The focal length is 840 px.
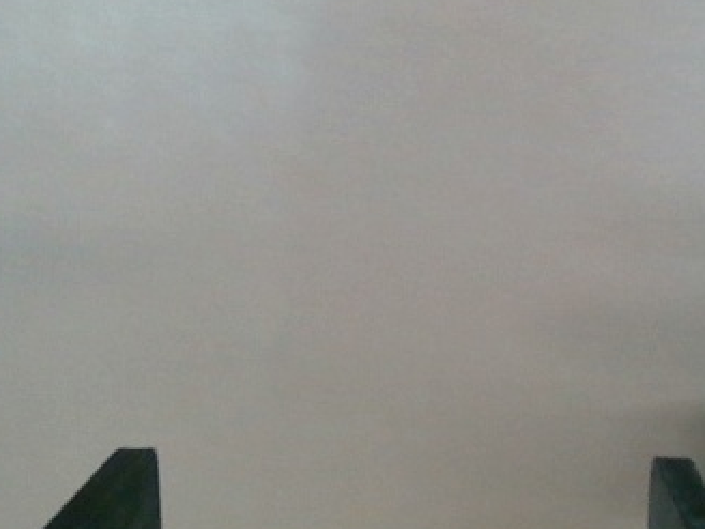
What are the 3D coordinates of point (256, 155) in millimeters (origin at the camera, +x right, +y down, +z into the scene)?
(-68, -80, 616)

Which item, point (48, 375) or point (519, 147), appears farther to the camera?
point (48, 375)

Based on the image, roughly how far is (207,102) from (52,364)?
0.234m

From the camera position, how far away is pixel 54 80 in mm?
623

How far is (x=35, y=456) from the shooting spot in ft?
2.257

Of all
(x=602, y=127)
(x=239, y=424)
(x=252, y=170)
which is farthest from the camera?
(x=239, y=424)

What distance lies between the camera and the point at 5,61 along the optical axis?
0.625 m

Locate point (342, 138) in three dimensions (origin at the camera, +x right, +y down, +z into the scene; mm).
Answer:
(-6, -92, 605)

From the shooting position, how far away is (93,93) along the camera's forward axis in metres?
0.622

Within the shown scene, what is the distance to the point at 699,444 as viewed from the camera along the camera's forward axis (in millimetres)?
620

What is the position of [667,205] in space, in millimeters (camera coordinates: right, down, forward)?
(230, -42, 585)

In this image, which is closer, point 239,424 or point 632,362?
point 632,362

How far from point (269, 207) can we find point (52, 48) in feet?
0.633

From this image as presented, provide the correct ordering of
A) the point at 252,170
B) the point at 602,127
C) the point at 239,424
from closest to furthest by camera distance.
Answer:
the point at 602,127, the point at 252,170, the point at 239,424

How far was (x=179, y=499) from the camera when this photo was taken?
68.0 centimetres

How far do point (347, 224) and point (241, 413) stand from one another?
0.167 m

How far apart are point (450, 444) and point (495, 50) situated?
0.297 meters

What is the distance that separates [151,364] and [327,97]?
24.2 centimetres

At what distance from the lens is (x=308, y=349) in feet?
2.107

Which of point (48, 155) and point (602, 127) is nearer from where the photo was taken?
point (602, 127)

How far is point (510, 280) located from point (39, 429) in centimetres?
37.7

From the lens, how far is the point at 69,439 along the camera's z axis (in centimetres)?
68.1

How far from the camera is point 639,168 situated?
22.92 inches
